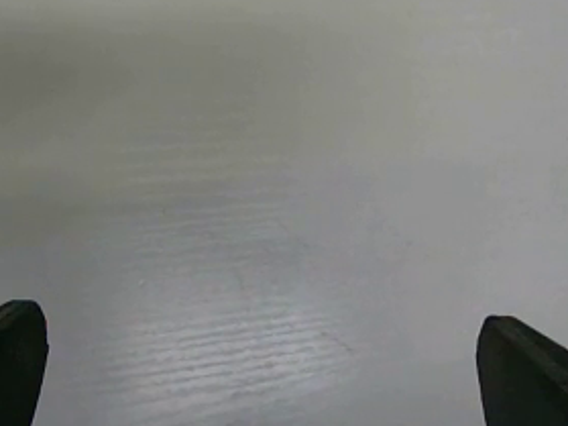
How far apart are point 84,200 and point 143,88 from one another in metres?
0.035

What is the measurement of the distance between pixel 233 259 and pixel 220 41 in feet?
0.210

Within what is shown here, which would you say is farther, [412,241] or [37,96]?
[412,241]

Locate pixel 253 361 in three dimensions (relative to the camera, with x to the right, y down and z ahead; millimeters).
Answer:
(-10, 47, 250)

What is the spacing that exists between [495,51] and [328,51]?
0.067m

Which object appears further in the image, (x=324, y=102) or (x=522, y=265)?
(x=522, y=265)

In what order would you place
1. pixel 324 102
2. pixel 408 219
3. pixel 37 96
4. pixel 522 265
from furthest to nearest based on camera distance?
pixel 522 265
pixel 408 219
pixel 324 102
pixel 37 96

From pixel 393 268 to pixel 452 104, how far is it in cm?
5.9

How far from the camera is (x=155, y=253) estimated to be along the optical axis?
0.753 ft

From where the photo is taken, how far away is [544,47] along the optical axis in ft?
0.942

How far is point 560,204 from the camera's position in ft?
0.994

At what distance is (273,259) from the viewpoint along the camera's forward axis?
0.814ft

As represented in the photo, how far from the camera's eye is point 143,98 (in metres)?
0.221

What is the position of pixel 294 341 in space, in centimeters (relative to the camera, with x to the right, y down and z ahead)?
(0.3, 4.1, 25.6)

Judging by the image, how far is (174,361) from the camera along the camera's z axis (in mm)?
238

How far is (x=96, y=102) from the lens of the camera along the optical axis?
215 mm

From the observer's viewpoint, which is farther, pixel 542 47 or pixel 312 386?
pixel 542 47

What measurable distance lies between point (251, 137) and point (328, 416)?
0.323ft

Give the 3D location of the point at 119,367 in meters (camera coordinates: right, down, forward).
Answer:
(-0.048, 0.045, 0.230)

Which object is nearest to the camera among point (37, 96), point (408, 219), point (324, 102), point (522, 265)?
point (37, 96)

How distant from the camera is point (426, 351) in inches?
11.15

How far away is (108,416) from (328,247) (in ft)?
0.279

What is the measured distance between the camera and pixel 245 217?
241 millimetres
